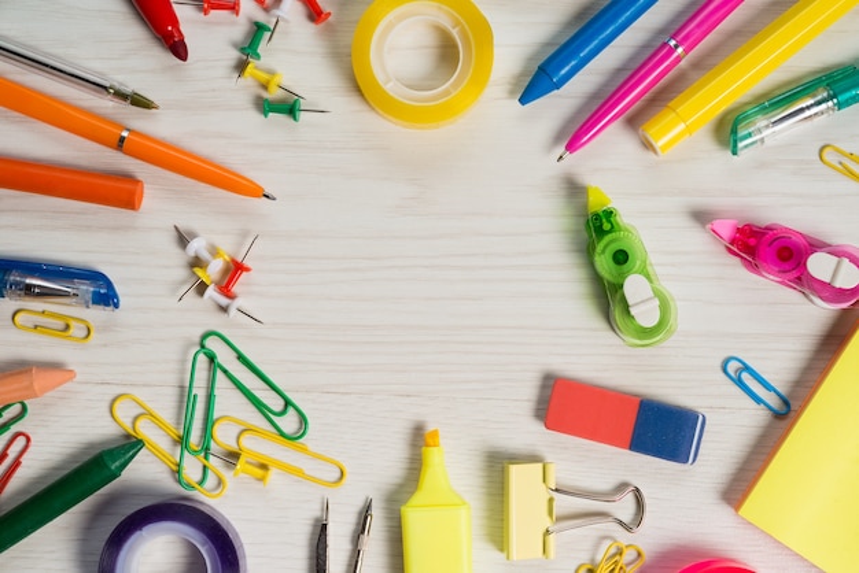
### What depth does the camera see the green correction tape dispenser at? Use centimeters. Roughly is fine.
48 centimeters.

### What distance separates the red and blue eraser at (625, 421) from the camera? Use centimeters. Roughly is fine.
48 centimeters.

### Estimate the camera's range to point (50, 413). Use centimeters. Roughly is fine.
49 centimeters.

